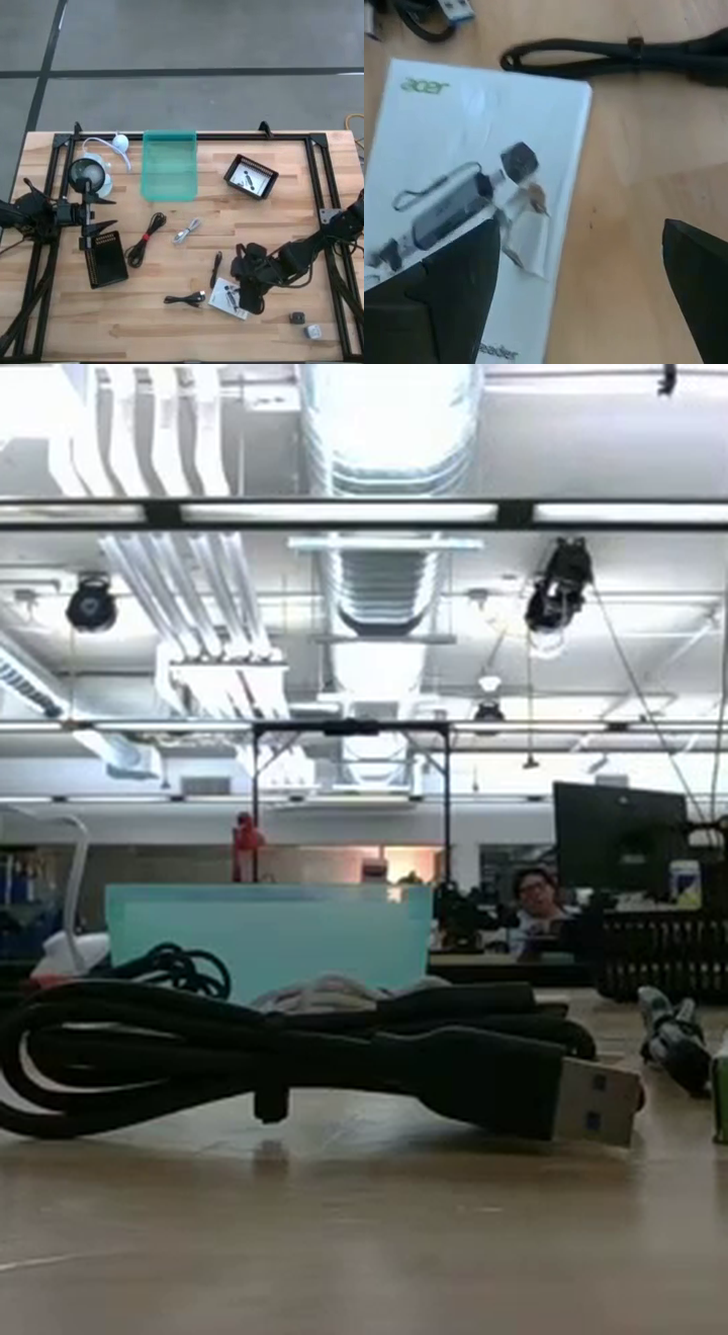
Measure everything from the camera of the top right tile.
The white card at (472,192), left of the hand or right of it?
Left.
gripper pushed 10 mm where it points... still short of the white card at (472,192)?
Yes.
